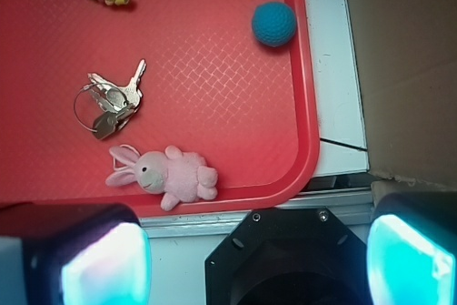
Q: Which direction, left or right, in the image should the blue ball be carried to place it onto the pink plush bunny?
A) left
B) right
A: A) left
Q: If the red tray at x=310, y=118 were shoved to the left across the picture, would it head toward the middle or the edge?
A) the edge
B) the middle
A: B) the middle
Q: Which horizontal direction in the camera image points from the blue ball toward the pink plush bunny: right or left?
A) left
B) right
A: A) left
Q: Measuring distance in pixels from the image's bottom edge, which of the blue ball or the pink plush bunny is farther?
A) the pink plush bunny
B) the blue ball
A: B) the blue ball
Q: Which way should the red tray at x=310, y=118 be pushed to move it toward the nearest side edge of the photo, left or right?
A) right
B) left
A: A) right
Q: With y measured upward from the image's bottom edge, which of the pink plush bunny or the blue ball comes first when sorting by y descending?
A) the blue ball
B) the pink plush bunny
A: A) the blue ball
